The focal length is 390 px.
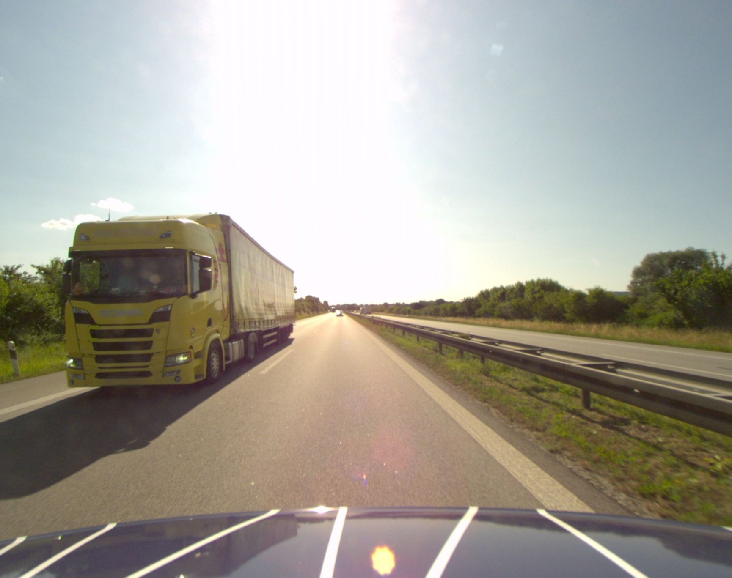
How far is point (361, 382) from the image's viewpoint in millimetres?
8862

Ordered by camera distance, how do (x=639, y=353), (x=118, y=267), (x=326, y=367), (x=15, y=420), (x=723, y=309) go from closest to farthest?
(x=15, y=420) < (x=118, y=267) < (x=326, y=367) < (x=639, y=353) < (x=723, y=309)

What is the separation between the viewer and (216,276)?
29.0 ft

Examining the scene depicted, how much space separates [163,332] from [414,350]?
964 centimetres

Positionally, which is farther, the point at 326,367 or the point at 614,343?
the point at 614,343

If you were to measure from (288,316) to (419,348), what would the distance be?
7.72 metres

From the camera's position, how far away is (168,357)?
6.92m

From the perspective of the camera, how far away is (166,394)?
7788 mm

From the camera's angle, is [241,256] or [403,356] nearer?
[241,256]

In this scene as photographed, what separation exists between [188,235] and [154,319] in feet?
5.91

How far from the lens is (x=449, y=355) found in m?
12.8

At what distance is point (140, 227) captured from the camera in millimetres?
8419

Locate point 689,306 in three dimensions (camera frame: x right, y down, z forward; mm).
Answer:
(22518, 1353, 28559)

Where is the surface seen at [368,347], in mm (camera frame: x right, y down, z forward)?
(19, 2579, 16715)

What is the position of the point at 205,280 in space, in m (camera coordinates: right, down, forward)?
(-3.22, -0.15, 7.47)

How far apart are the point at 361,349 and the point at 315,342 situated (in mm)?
4297

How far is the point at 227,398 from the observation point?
7253 millimetres

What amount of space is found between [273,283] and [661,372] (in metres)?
13.1

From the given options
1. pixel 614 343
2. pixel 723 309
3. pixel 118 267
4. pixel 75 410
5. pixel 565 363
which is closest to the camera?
pixel 75 410

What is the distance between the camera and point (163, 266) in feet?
28.4

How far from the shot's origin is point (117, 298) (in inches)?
318

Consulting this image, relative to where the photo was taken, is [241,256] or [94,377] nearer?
[94,377]

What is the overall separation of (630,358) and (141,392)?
14937 mm
